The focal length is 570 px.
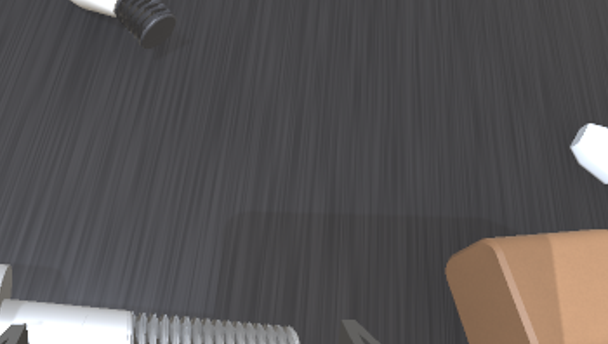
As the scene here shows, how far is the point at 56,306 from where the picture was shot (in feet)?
0.384

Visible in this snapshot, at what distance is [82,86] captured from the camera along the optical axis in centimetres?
16.8

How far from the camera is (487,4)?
0.866ft

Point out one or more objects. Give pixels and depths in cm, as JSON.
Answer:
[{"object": "bolt", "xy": [91, 339], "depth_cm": 11.4}, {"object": "charger", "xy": [551, 301], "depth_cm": 16.6}]

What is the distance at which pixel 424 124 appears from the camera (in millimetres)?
216

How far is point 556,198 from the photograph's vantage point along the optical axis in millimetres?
223

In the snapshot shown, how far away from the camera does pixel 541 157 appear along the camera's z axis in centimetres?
23.1

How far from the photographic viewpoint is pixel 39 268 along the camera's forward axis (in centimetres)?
13.8

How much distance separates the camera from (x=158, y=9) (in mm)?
165
